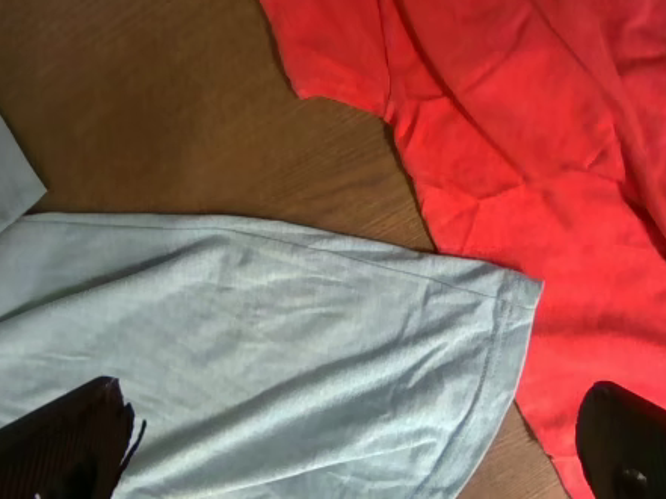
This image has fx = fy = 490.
Operator: Compute the distance along the gripper's forward axis from the finger tips to the cloth located at (603,89). [centimetres] A rough figure will do. Just the number.
Robot: 22
Operator: Please say if the cloth located at (603,89) is on the left or right of the tool.
Robot: right
